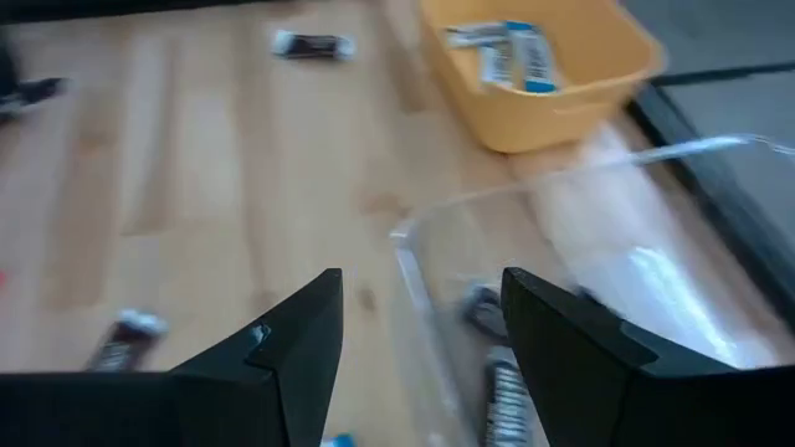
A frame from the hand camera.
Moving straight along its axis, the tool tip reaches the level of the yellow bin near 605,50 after 28 centimetres.
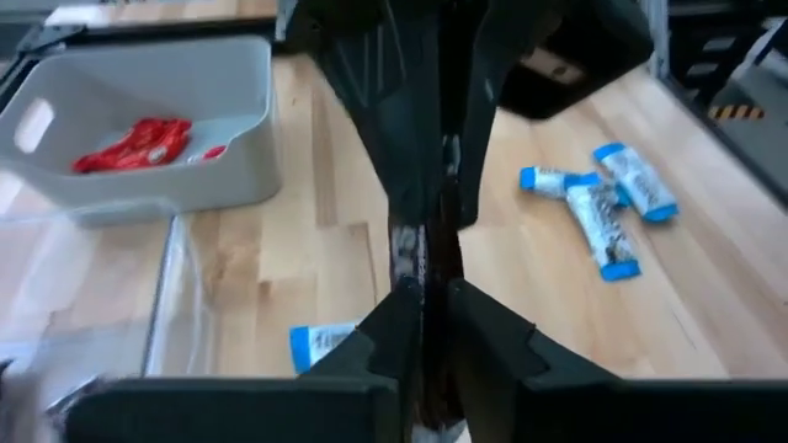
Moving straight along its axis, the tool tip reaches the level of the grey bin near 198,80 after 31 centimetres.
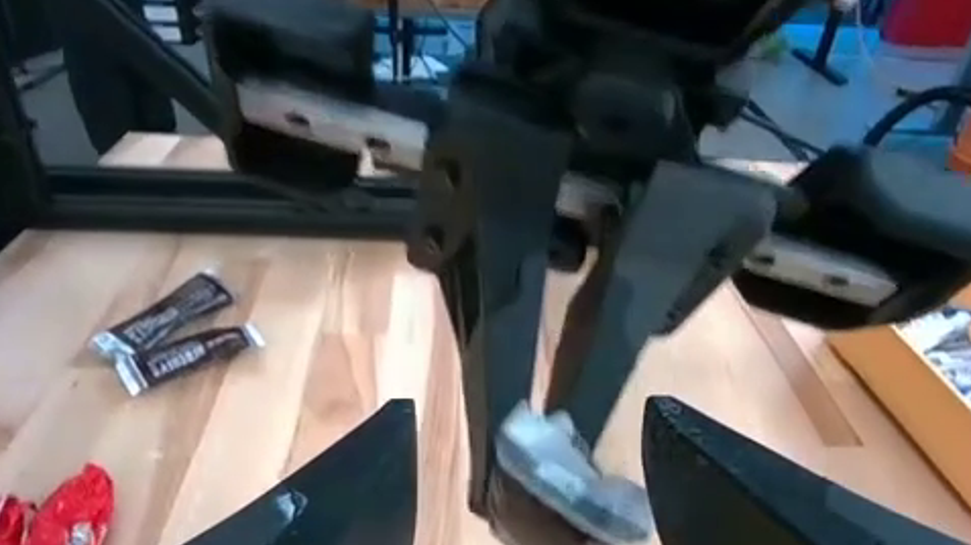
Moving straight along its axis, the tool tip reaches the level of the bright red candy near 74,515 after 13 centimetres.
